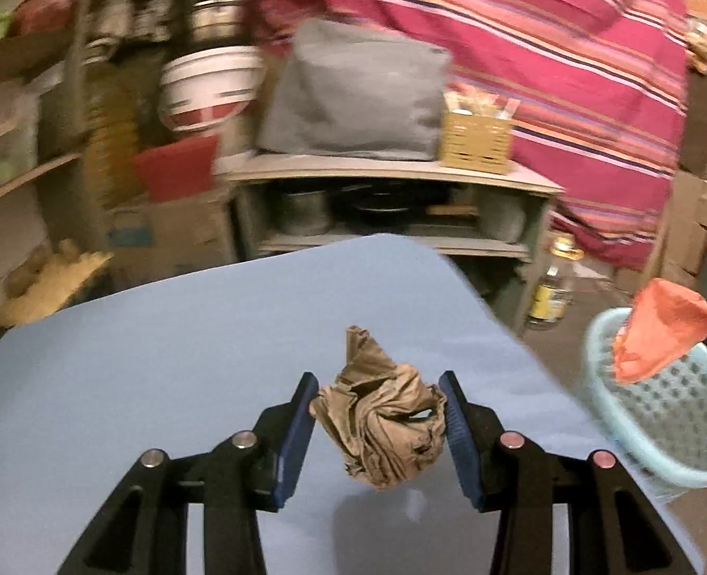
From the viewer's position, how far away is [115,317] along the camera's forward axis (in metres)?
0.332

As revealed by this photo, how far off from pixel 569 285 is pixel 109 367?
127.8 centimetres

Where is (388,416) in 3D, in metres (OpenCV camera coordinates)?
(0.011, 0.040, 0.094)

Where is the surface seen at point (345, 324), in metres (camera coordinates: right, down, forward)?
(-0.008, 0.037, 0.325)

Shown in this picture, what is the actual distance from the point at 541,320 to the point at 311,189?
2.934ft

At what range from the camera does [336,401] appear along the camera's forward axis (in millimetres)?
99

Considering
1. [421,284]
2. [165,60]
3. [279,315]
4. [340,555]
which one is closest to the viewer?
[340,555]

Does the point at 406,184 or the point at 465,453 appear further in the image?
the point at 406,184

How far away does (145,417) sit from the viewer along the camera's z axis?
0.222 metres

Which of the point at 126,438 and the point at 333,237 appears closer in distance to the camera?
the point at 126,438

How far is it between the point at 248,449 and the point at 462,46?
43.29 inches

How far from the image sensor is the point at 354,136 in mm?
728

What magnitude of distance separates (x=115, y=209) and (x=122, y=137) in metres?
0.247

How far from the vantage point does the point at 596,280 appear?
51.54 inches

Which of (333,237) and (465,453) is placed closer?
(465,453)

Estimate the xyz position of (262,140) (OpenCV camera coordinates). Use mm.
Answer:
(-271, -428, 850)

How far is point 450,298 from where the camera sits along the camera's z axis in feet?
1.173

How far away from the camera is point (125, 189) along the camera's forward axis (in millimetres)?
708

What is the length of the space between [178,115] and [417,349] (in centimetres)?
90.4

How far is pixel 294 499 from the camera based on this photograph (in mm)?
176

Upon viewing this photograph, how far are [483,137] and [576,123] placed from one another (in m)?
0.590

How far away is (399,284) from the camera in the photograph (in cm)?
38.3

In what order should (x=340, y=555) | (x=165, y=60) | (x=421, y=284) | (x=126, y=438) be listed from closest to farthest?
(x=340, y=555) → (x=126, y=438) → (x=421, y=284) → (x=165, y=60)
